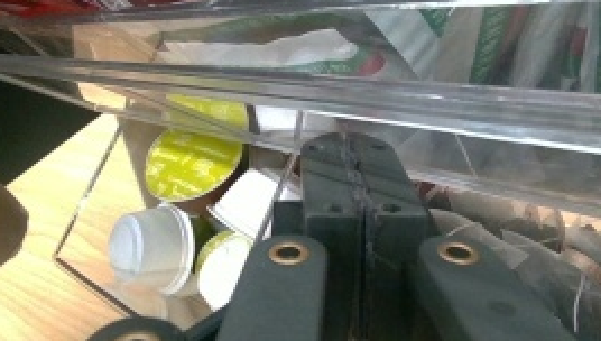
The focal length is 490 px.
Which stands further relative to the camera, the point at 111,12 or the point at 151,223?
the point at 151,223

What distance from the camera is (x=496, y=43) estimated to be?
101 mm

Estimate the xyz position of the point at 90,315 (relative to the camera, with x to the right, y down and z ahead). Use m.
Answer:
(-0.143, 0.099, 0.338)

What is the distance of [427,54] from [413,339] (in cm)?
6.4

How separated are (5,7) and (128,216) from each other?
129mm

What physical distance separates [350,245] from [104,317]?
0.986 feet

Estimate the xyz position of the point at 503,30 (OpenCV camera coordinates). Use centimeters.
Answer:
(4.1, -2.8, 9.7)

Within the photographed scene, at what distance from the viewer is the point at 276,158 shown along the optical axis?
9.74 inches

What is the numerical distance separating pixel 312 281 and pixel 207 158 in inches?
7.26

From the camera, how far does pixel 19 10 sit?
0.536 feet

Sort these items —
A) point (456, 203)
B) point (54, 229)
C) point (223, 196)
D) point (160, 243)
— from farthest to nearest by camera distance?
point (54, 229), point (160, 243), point (223, 196), point (456, 203)

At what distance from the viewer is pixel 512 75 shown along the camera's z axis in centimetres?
10.9

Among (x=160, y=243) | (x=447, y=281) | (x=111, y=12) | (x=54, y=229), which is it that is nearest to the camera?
(x=447, y=281)

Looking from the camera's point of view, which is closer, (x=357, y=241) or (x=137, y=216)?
(x=357, y=241)

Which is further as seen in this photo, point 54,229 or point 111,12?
point 54,229

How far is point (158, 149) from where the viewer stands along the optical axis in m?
0.26

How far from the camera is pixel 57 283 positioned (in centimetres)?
37.8

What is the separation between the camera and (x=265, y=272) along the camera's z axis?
68 mm

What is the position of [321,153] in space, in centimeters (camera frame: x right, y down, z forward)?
(0.5, -0.4, 11.0)

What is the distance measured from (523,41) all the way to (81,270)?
235mm

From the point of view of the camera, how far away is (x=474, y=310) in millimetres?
60

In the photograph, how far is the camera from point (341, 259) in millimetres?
81

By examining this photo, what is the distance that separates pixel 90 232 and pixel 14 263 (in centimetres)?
20.6
